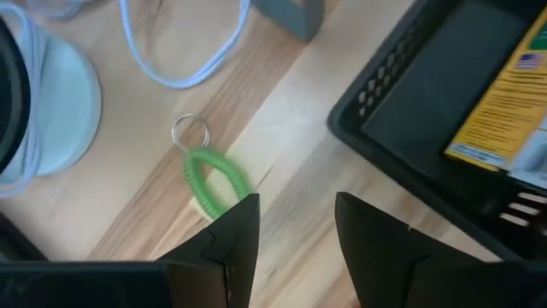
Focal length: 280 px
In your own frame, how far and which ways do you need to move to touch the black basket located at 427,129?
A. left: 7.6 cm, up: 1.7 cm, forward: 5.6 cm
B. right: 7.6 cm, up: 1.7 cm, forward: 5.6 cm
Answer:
B. right: 7.6 cm, up: 1.7 cm, forward: 5.6 cm
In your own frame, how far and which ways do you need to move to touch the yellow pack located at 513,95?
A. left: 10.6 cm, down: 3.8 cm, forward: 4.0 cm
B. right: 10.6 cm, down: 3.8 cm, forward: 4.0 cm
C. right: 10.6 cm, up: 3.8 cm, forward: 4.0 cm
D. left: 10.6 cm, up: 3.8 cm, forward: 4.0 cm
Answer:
C. right: 10.6 cm, up: 3.8 cm, forward: 4.0 cm
